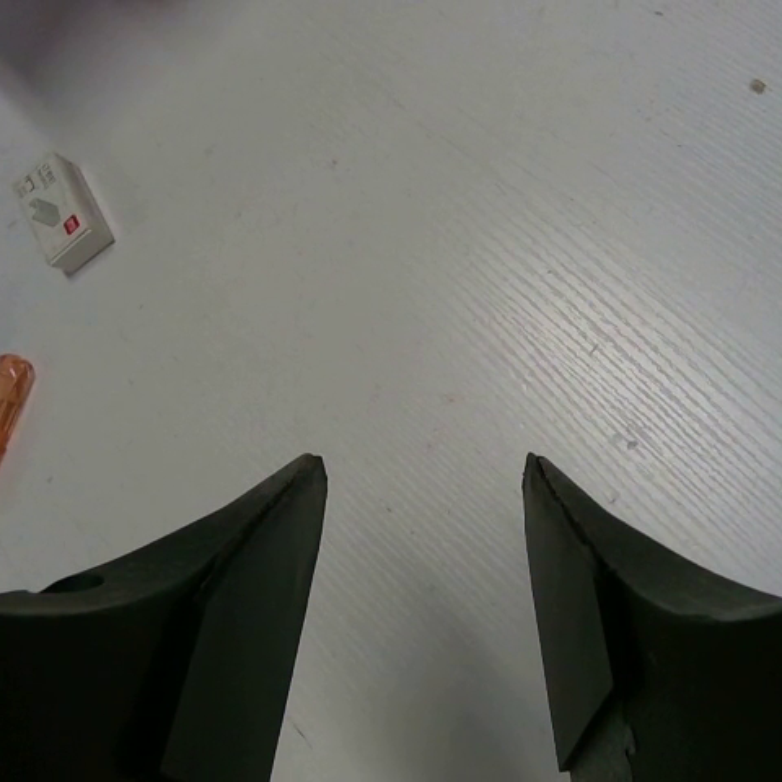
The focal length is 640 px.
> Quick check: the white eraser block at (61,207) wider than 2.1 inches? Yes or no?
no
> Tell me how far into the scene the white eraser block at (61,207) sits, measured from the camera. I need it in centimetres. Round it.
The white eraser block at (61,207) sits about 32 centimetres away.
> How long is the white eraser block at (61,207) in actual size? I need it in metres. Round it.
0.06 metres or so.
